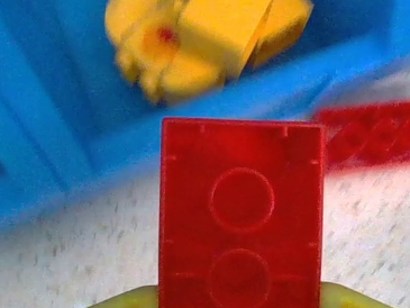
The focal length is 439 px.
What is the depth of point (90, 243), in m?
0.21
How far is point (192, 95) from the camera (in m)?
0.20
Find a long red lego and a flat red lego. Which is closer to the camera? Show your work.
Long red lego: pixel (241, 264), depth: about 7.8 cm
Flat red lego: pixel (383, 135), depth: about 21.2 cm
Compare the depths: 7.8 < 21.2
Answer: long red lego
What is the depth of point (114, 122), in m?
0.22
